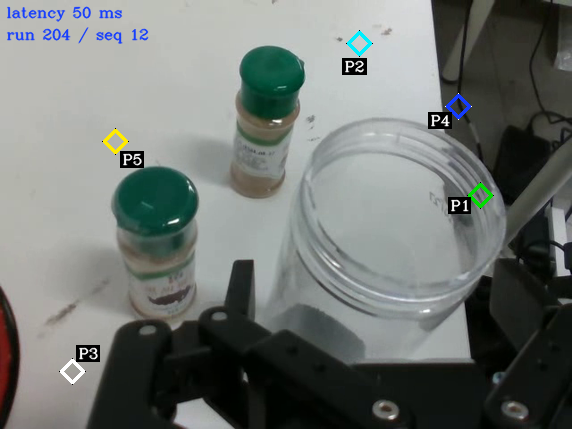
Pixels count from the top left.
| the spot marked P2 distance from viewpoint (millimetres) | 473 |
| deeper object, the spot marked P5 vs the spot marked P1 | spot marked P5 |
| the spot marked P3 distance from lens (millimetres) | 293 |
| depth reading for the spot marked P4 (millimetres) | 1212 |
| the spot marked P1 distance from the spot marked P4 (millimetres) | 1117 |
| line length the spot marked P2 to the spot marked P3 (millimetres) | 344 |
